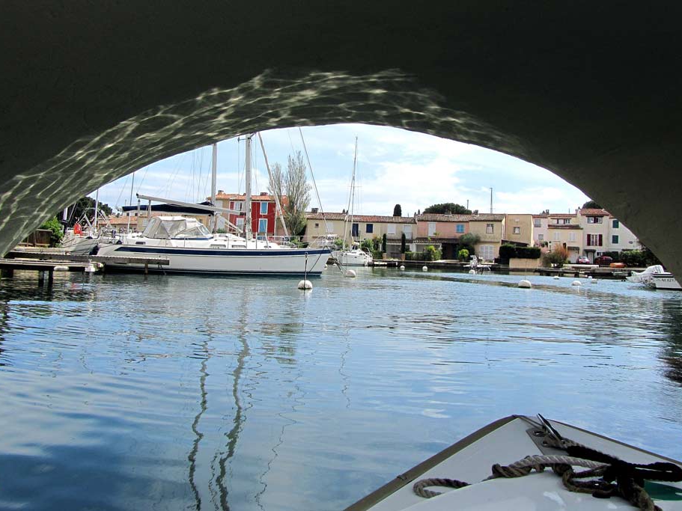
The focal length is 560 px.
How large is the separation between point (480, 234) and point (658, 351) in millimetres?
56003

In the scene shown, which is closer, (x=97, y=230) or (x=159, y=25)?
(x=159, y=25)

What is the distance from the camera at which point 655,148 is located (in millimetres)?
3296

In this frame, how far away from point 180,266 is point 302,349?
21.6 m

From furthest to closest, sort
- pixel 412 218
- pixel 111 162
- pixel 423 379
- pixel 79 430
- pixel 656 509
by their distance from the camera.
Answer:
pixel 412 218 > pixel 423 379 > pixel 79 430 > pixel 111 162 > pixel 656 509

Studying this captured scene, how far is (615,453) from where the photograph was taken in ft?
10.6

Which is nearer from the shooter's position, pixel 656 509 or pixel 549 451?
pixel 656 509

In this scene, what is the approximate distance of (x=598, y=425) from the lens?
5959mm

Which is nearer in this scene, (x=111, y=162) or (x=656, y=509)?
(x=656, y=509)

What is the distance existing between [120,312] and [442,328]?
7834 mm

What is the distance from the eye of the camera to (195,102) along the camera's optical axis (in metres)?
3.53

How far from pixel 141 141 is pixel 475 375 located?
19.3ft

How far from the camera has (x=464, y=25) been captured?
8.86 feet

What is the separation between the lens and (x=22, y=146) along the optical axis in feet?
10.9

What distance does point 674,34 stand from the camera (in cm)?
259

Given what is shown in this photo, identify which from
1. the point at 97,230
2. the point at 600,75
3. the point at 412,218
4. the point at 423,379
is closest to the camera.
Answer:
the point at 600,75

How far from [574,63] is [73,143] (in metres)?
2.96

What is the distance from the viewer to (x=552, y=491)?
2485 mm

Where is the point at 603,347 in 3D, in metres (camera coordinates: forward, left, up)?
(11.16, -5.16, -1.81)

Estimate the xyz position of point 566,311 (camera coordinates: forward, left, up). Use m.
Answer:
(18.36, -7.29, -1.82)

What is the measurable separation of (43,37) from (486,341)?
10.1m

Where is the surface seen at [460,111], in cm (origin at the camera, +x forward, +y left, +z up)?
(374, -79, 95)

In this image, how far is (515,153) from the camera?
432cm
